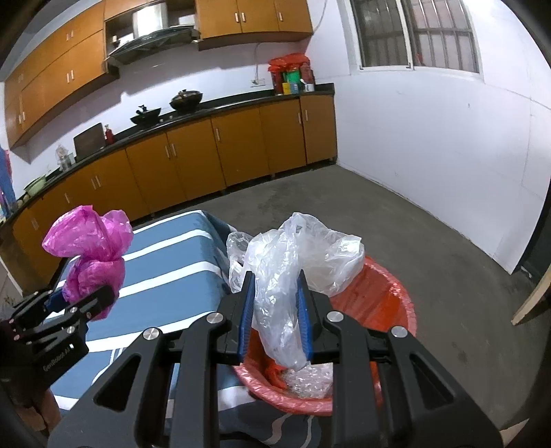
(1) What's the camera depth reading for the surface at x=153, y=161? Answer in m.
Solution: ~1.447 meters
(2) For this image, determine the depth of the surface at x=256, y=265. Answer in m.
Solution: ~0.118 meters
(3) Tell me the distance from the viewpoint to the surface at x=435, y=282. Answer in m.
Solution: ~0.753 meters
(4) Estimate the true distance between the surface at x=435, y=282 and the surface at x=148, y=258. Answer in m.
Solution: ~1.105 meters
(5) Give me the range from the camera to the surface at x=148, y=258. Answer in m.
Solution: ~0.428 meters
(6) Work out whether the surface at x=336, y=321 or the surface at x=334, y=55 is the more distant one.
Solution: the surface at x=334, y=55
